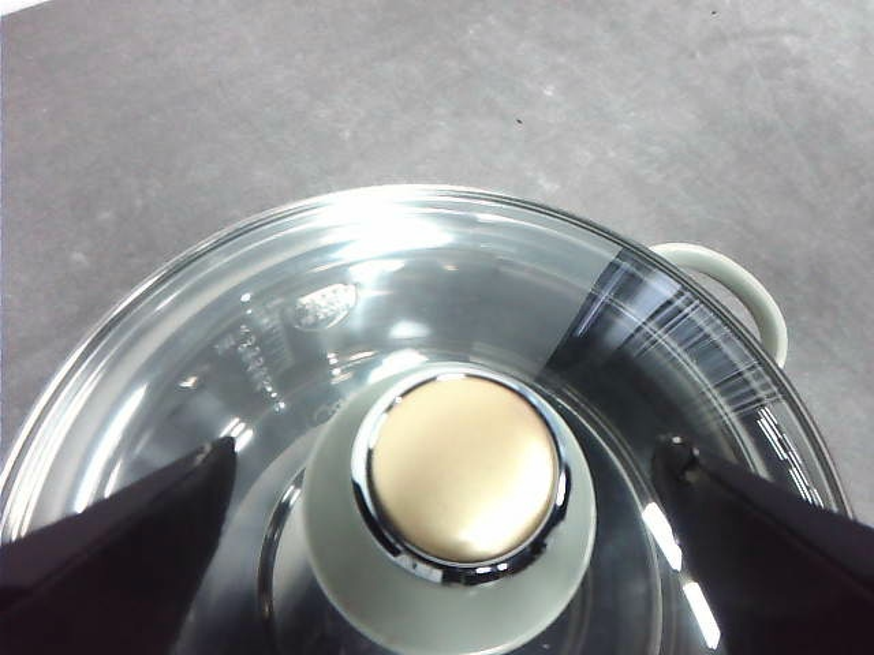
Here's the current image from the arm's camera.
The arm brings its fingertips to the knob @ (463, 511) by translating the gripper 0.4 centimeters right, 0.9 centimeters down and 0.8 centimeters back.
